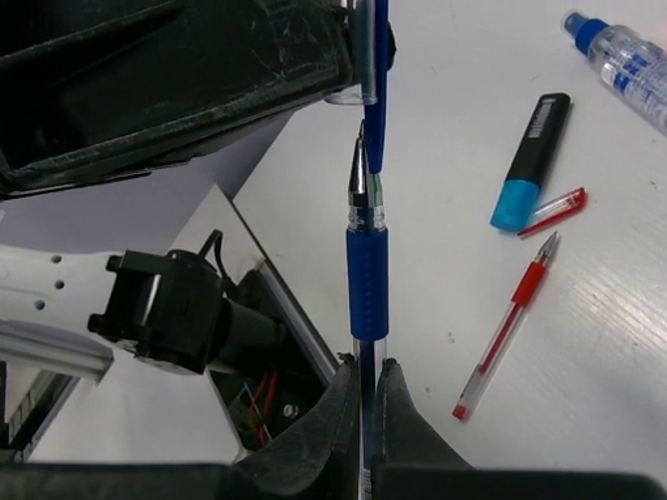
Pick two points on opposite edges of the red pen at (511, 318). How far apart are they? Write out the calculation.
Actual span ≈ 13.7 cm
Edge pixels: (459, 419), (556, 232)
Apparent span = √((556 − 459)² + (419 − 232)²) = 211 px
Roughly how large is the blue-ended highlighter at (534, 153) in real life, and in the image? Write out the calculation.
Actual span ≈ 10.5 cm
Edge pixels: (506, 230), (558, 93)
Apparent span = √((558 − 506)² + (230 − 93)²) = 147 px
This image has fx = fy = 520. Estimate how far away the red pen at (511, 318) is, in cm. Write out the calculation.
Depth = focal length × actual span / apparent span = 520 × 13.7 / 211 = 33.8 cm
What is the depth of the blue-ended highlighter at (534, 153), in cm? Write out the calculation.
Depth = focal length × actual span / apparent span = 520 × 10.5 / 147 = 37.1 cm
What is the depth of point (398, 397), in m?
0.11
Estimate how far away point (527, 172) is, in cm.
34.9
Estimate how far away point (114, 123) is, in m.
0.11
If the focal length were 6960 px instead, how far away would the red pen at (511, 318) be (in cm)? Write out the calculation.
Depth = focal length × actual span / apparent span = 6960 × 13.7 / 211 = 451.9 cm
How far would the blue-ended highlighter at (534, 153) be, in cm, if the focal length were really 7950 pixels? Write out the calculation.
Depth = focal length × actual span / apparent span = 7950 × 10.5 / 147 = 567.9 cm
